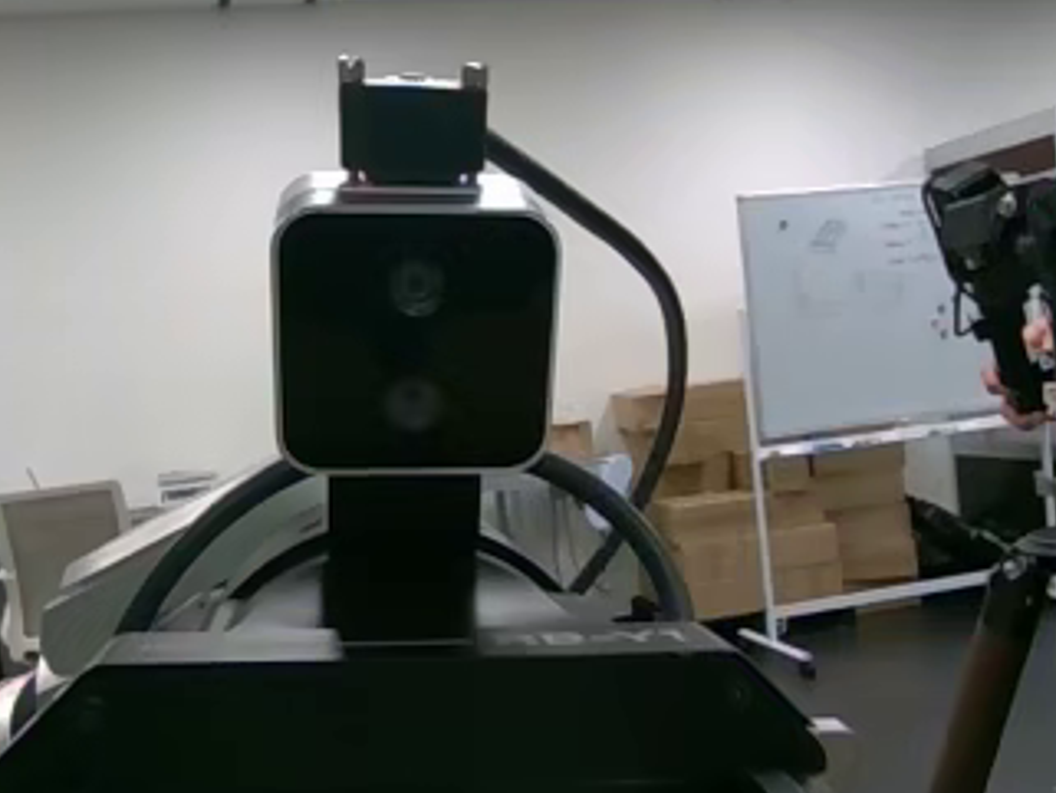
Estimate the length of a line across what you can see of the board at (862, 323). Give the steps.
Real size: about 89.1 cm
Opposite edges: (846, 190), (875, 428)
Size in the image = sqrt((875 - 846)^2 + (428 - 190)^2) = 240 px
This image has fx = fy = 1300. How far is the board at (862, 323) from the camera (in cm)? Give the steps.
Distance = focal length * real size / size in the image = 1300 * 89.1 / 240 = 482.6 cm
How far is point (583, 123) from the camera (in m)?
5.329
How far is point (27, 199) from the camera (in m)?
4.886
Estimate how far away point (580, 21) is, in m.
5.385
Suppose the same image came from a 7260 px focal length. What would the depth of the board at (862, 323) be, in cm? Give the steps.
Distance = focal length * real size / size in the image = 7260 * 89.1 / 240 = 2695.3 cm
